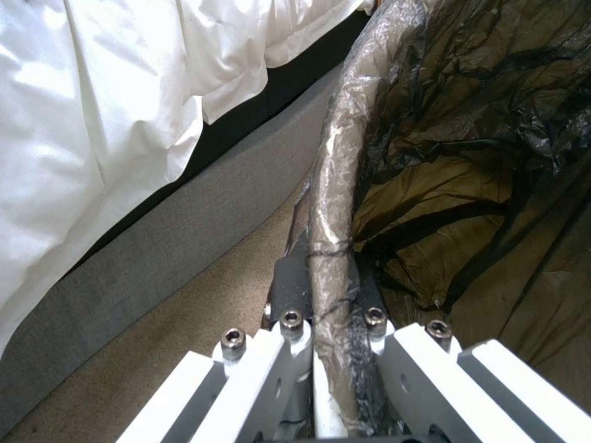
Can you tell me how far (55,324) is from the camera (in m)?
0.462

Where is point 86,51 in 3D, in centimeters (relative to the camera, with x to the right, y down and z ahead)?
(-21.3, -13.0, 30.7)

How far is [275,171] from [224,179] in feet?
0.545

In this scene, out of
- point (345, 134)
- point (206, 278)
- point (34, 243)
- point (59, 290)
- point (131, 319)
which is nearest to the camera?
point (345, 134)

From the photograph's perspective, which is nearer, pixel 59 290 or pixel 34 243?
pixel 34 243

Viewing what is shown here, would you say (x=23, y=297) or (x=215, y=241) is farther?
(x=215, y=241)

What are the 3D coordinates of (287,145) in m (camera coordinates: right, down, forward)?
(-0.020, -0.147, 0.790)

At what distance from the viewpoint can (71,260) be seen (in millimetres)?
344

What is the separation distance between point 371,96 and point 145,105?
1.007 ft

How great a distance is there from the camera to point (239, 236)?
2.400ft

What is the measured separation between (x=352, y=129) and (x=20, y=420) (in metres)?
0.622

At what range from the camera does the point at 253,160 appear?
0.693 m

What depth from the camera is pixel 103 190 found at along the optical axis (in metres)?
0.352

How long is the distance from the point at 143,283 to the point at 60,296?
13.0cm

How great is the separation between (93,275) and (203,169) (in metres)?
0.232

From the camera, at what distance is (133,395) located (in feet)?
1.634

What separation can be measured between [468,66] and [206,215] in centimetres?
54.9

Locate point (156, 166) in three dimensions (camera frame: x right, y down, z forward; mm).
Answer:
(-177, -53, 386)

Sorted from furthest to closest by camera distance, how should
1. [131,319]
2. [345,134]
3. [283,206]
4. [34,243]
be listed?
[283,206], [131,319], [34,243], [345,134]

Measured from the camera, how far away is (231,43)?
0.455 metres

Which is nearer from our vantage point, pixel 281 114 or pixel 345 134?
pixel 345 134

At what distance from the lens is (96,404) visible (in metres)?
0.486

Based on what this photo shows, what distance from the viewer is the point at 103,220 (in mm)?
372
